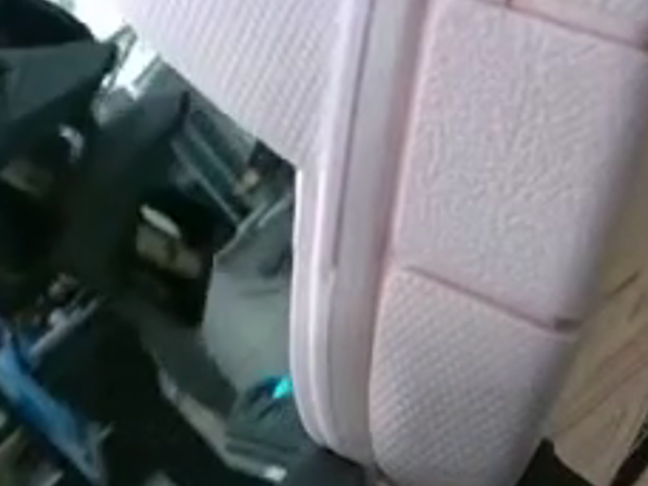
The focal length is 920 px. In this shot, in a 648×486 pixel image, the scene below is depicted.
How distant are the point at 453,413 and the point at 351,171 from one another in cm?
2.4

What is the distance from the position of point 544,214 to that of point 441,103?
0.012 m

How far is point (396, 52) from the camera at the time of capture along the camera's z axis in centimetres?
7.6

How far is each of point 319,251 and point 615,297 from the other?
0.090ft

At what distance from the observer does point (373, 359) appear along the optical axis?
87mm

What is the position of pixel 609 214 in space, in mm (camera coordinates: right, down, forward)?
(23, -2, 74)

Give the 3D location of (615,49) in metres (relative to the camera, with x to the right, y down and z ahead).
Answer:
(0.022, -0.014, 0.070)

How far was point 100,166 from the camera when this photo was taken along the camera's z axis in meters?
0.284

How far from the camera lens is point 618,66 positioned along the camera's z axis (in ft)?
0.229

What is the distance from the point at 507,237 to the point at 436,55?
0.052 feet

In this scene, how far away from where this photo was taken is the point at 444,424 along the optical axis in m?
0.086

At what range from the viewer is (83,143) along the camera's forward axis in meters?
0.282

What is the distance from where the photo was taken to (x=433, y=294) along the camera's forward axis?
0.082 meters

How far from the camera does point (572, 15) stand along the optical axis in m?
0.070

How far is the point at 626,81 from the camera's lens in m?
0.070

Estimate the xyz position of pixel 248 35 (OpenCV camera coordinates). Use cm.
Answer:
(-0.7, -1.9, 8.6)

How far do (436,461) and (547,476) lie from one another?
11mm
